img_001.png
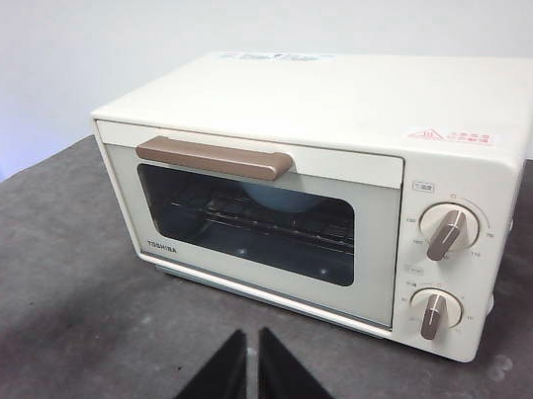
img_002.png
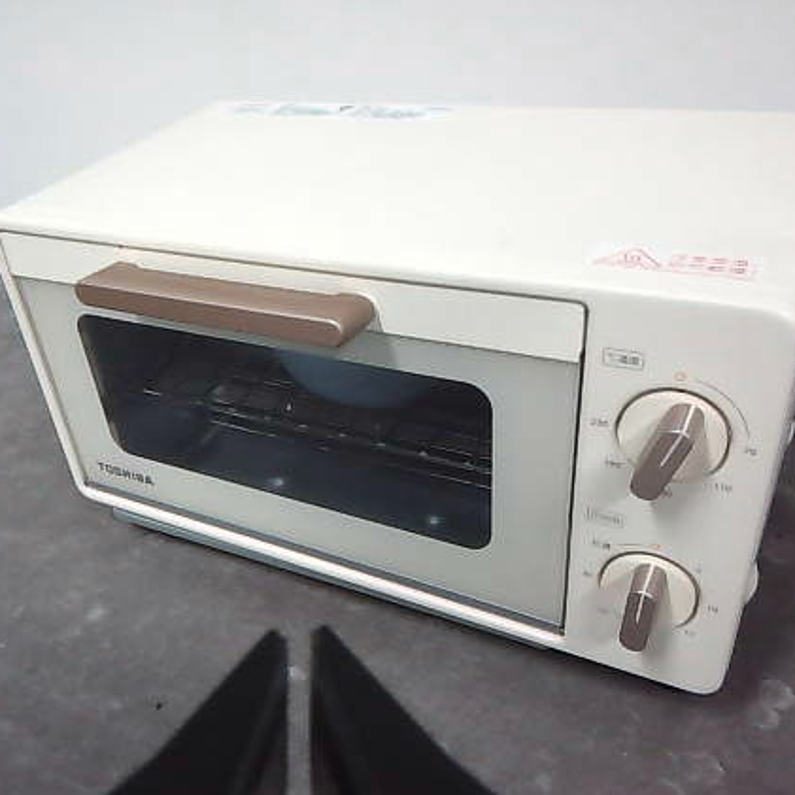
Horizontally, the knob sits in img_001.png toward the right.
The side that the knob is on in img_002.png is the right.
